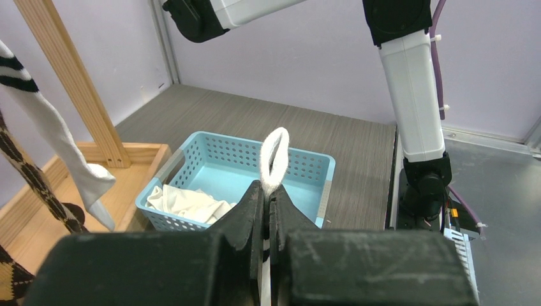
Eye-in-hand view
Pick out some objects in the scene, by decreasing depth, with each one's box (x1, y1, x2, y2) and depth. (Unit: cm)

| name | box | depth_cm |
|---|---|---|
| blue plastic basket | [136, 131, 335, 231] | 60.9 |
| white cloth | [146, 184, 236, 224] | 50.2 |
| wooden rack | [0, 0, 171, 273] | 48.9 |
| white cloth | [0, 41, 115, 231] | 26.6 |
| brown patterned sock | [0, 110, 88, 233] | 22.8 |
| white cloth | [260, 127, 290, 200] | 15.3 |

